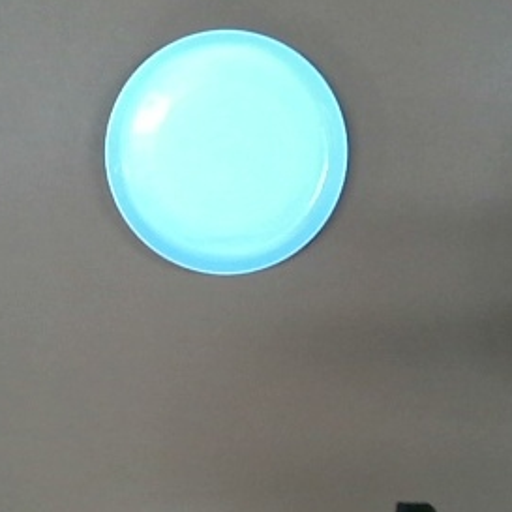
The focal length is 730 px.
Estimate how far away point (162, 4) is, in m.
0.558
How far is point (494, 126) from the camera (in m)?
0.569
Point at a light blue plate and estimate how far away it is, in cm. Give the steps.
Position in the image: (225, 130)
Edge pixels: (225, 30), (225, 272)
Size in the image = 272 − 30 = 242 px
Physical size ≈ 18.5 cm
Depth = focal length × physical size ÷ size in the image = 730 × 18.5 ÷ 242 = 55.8 cm
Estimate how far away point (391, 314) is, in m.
0.594
